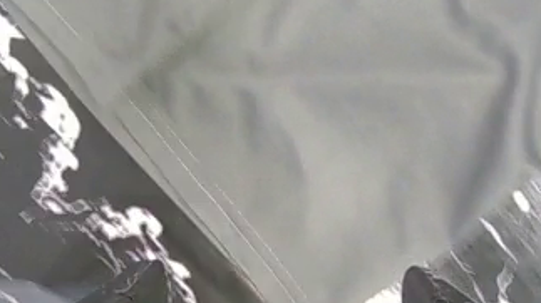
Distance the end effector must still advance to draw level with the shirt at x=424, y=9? 7.5 in
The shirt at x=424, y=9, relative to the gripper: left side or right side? right
